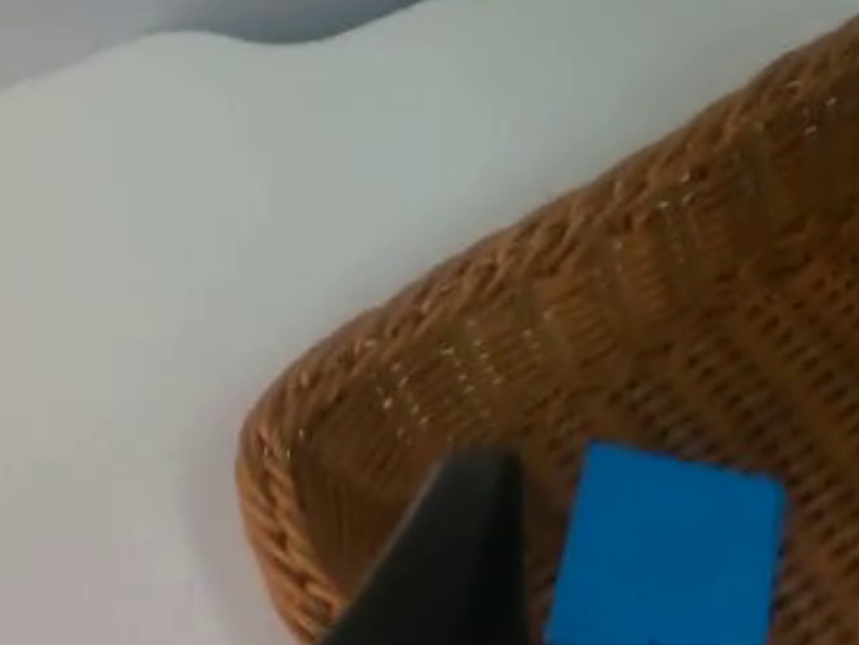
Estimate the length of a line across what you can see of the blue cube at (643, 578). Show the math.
Actual size ≈ 5.0 cm
Endpoints: (560, 563), (771, 601)
Size in the image = √((771 − 560)² + (601 − 563)²) = 214 px
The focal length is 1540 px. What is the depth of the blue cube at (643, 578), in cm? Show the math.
Distance = focal length × actual size / size in the image = 1540 × 5.0 / 214 = 36.0 cm
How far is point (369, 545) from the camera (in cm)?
40.1
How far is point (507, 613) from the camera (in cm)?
9.0
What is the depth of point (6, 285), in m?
0.475
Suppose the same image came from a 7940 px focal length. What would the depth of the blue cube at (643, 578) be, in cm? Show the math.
Distance = focal length × actual size / size in the image = 7940 × 5.0 / 214 = 185.5 cm
